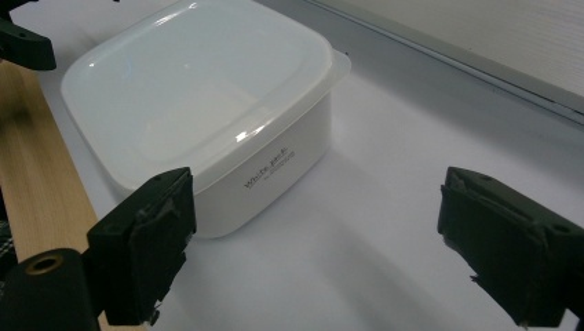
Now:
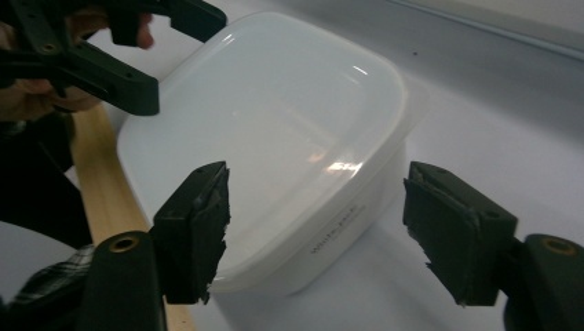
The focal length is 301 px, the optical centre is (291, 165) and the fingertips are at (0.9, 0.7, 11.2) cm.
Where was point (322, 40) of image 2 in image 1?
[270, 16]
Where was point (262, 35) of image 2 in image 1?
[218, 7]
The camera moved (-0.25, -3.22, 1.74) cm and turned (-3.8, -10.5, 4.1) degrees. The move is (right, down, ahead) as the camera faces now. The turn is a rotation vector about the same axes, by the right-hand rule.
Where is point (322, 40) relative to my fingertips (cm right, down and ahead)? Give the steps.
Match in image 1: (270, 16)
Lens distortion: small
Without the rotation = (270, 16) rotated by (3.8, 10.5, -4.1) degrees = (314, -10)
Shift in y = -10 - 40 = -50 px
Pixels from centre = -10 - 165 = -175 px
Depth = (focal length × move down - pixels from centre × move ahead) / shift = (301 × (-3.22) - (-175) × 1.74) / (-50) = (-969.22 - (-304.5)) / (-50) = -664.72 / (-50) = 13.3 cm
Right of the camera = (x - centre x) × depth / focal length = (322 - 291) × 13.3 / 301 = 1.4 cm
Down from the camera = (y - centre y) × depth / focal length = (40 - 165) × 13.3 / 301 = -5.5 cm
From the fingertips = (right, down, depth) - fingertips = (1.4, -5.5, 13.3) - (0.9, 0.7, 11.2) = (0.5, -6.2, 2.1) cm
Between the fingers? no
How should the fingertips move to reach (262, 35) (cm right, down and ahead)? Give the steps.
Match in image 1: (218, 7)
Lens distortion: small
Without the rotation = (218, 7) rotated by (3.8, 10.5, -4.1) degrees = (261, -10)
Shift in y = -10 - 35 = -45 px
Pixels from centre = -10 - 165 = -175 px
Depth = (focal length × move down - pixels from centre × move ahead) / shift = (301 × (-3.22) - (-175) × 1.74) / (-45) = (-969.22 - (-304.5)) / (-45) = -664.72 / (-45) = 14.8 cm
Right of the camera = (x - centre x) × depth / focal length = (262 - 291) × 14.8 / 301 = -1.4 cm
Down from the camera = (y - centre y) × depth / focal length = (35 - 165) × 14.8 / 301 = -6.4 cm
From the fingertips = (right, down, depth) - fingertips = (-1.4, -6.4, 14.8) - (0.9, 0.7, 11.2) = (-2.3, -7.1, 3.6) cm
Between the fingers? no
